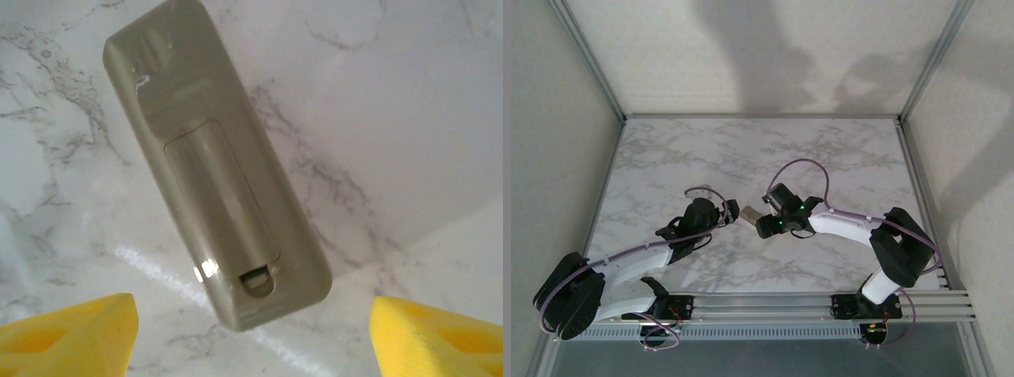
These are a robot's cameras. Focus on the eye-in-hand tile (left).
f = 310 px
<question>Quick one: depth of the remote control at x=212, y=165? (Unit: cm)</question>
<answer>11.4</answer>
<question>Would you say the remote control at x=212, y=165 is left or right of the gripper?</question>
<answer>left</answer>
